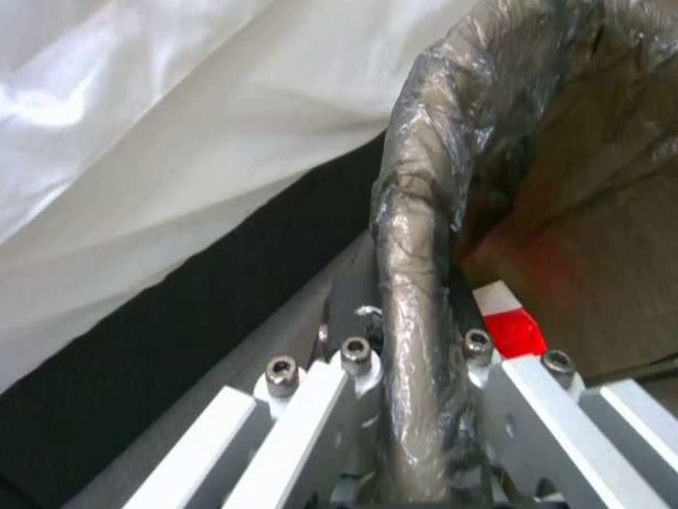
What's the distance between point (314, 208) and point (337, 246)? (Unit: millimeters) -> 69 millimeters
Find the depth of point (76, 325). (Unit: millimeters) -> 246 millimeters
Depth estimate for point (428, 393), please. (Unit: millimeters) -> 88 millimeters
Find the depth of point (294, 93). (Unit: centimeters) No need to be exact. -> 28 centimeters
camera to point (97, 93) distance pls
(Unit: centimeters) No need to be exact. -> 17 centimeters
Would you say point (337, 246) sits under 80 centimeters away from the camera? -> yes
